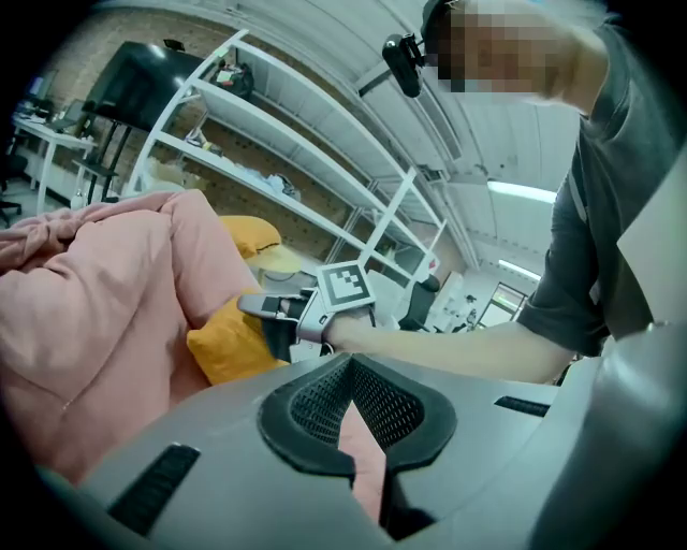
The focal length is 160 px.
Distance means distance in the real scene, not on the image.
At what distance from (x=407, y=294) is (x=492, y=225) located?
2.539 m

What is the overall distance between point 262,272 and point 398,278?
210.5 centimetres

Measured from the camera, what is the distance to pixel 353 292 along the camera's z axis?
19.7 cm

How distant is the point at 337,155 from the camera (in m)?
1.645

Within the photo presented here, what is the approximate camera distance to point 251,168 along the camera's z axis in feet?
4.299

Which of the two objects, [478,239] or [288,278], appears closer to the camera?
[288,278]

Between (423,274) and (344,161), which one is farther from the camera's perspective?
(423,274)

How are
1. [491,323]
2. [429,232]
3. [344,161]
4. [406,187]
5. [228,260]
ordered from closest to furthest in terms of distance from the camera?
[228,260] < [406,187] < [344,161] < [429,232] < [491,323]

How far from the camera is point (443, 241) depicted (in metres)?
3.472

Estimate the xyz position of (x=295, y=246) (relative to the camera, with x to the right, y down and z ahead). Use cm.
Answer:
(-61.2, -34.1, 188.1)

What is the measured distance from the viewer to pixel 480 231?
10.428 ft

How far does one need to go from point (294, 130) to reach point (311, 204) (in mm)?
846

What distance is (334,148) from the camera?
1565 mm

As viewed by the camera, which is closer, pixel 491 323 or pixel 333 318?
pixel 333 318

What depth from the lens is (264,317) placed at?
19.6 centimetres

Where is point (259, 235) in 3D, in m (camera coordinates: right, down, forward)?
(-0.261, -0.117, 0.443)

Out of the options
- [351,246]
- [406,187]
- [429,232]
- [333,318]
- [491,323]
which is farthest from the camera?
[491,323]

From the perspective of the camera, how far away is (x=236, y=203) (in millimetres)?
1384

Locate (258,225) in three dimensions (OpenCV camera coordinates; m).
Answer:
(-0.290, -0.164, 0.481)

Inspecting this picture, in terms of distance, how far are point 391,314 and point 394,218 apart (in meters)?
1.008

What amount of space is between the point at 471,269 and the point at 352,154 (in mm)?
5417

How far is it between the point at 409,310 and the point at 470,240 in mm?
3064

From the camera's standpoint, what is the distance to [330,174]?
1.355 meters
